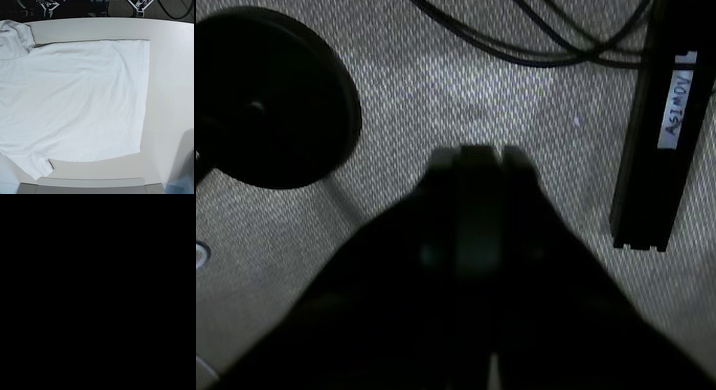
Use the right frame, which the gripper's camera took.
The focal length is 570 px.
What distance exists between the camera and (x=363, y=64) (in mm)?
423

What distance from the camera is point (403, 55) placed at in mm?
415

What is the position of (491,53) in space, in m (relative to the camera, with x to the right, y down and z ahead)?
(0.026, -0.099, 0.404)

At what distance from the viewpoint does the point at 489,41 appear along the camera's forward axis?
39.9cm

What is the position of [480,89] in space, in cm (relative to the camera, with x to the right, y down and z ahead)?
(1.8, -7.7, 41.9)

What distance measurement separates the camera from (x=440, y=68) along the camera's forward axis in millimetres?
416

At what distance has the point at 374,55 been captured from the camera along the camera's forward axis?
418 millimetres

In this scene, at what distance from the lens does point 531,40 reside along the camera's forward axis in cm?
39.3

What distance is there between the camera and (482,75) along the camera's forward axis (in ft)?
1.357

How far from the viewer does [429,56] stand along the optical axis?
41.1 centimetres

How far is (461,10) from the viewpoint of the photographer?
391mm
